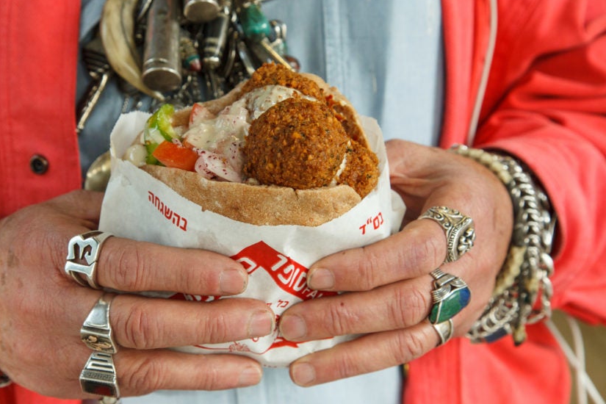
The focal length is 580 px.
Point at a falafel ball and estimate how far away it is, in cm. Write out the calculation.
Pixel: (295, 145)
Edges: (246, 156), (346, 134)
Span in the image = √((346 - 246)² + (156 - 134)²) = 102 px
Actual span ≈ 4.1 cm
Distance from the camera = focal length · actual span / span in the image = 580 · 4.1 / 102 = 23.3 cm
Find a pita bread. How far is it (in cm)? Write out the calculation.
Pixel: (266, 196)
Edges: (146, 171), (369, 148)
Span in the image = √((369 - 146)² + (171 - 148)²) = 224 px
Actual span ≈ 9.2 cm
Distance from the camera = focal length · actual span / span in the image = 580 · 9.2 / 224 = 23.8 cm
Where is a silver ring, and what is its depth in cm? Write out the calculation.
Pixel: (99, 327)
Edges: (98, 351), (102, 294)
Span in the image = √((102 - 98)² + (351 - 294)²) = 57 px
Actual span ≈ 2.5 cm
Distance from the camera = focal length · actual span / span in the image = 580 · 2.5 / 57 = 25.4 cm
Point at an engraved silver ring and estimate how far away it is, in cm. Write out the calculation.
Pixel: (84, 257)
Edges: (79, 284), (91, 231)
Span in the image = √((91 - 79)² + (284 - 231)²) = 54 px
Actual span ≈ 2.4 cm
Distance from the camera = focal length · actual span / span in the image = 580 · 2.4 / 54 = 25.8 cm
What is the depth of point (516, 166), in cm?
33.1
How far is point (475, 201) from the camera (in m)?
0.30
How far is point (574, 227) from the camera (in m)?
0.34
